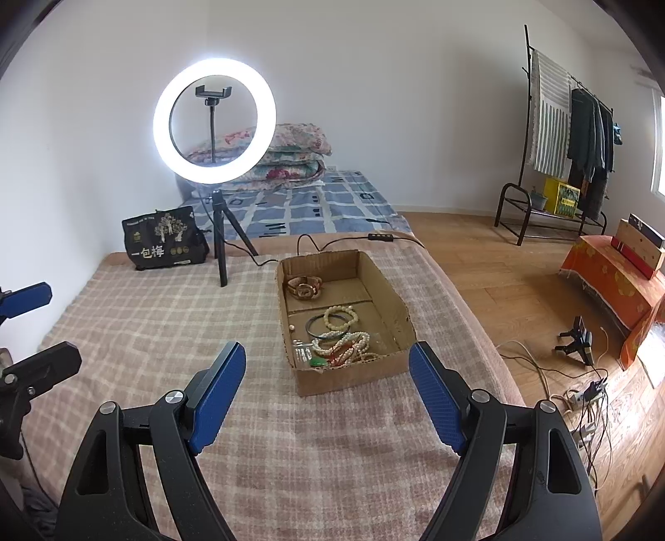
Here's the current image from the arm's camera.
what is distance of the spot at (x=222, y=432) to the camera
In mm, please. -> 255 millimetres.
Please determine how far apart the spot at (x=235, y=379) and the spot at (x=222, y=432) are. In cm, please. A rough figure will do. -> 23 centimetres.
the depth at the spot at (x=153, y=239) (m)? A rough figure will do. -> 0.54 metres.
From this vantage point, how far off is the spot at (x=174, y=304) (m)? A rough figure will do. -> 0.46 metres.
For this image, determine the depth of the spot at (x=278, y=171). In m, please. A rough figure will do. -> 1.16 metres.
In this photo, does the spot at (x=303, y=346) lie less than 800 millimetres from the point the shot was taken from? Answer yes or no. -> Yes.
